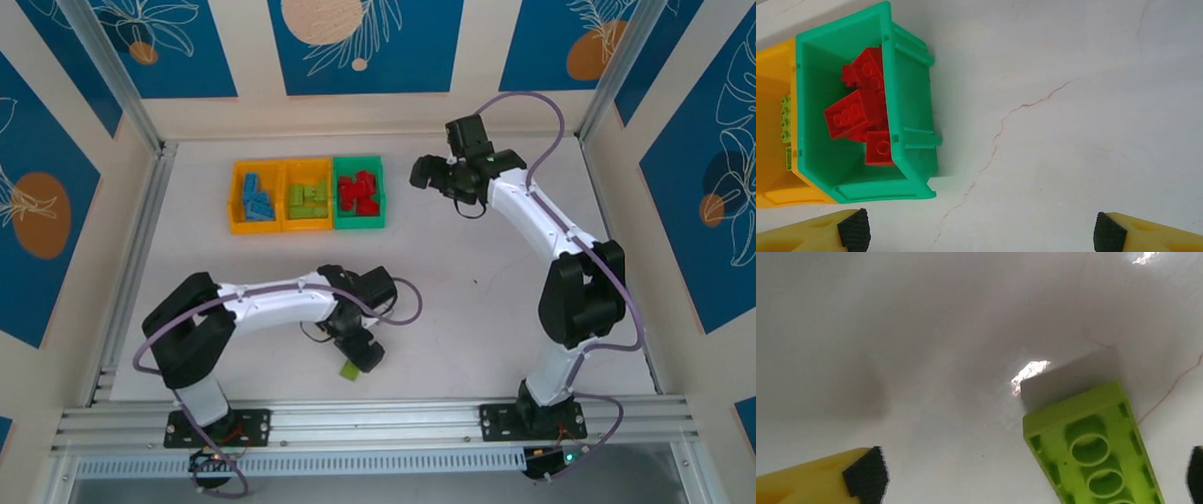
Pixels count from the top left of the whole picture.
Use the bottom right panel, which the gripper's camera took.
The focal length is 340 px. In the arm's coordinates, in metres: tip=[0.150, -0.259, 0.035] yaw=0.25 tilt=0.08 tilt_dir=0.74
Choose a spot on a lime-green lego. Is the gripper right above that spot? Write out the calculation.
Lime-green lego: at (1101, 471)
Going straight down, the gripper lands at: (1033, 451)
Error right in the image ≈ 0.021 m
Error up in the image ≈ -0.010 m
Image right, in the arm's axes = (cos(yaw), sin(yaw)) = (cos(0.25), sin(0.25)) = (0.969, 0.247)
Image up, in the arm's axes = (-sin(yaw), cos(yaw)) = (-0.247, 0.969)
Move = error right × image right + error up × image up = 0.021 × (0.969, 0.247) + (-0.010) × (-0.247, 0.969) = (0.023, -0.005) m
Goal = tip + move = (0.150, -0.259) + (0.023, -0.005) = (0.173, -0.264) m
Length of the move = √(0.023² + (-0.005)²) = 0.024 m
Lined up (within 0.02 m)? 0.024 ≥ 0.02, so no
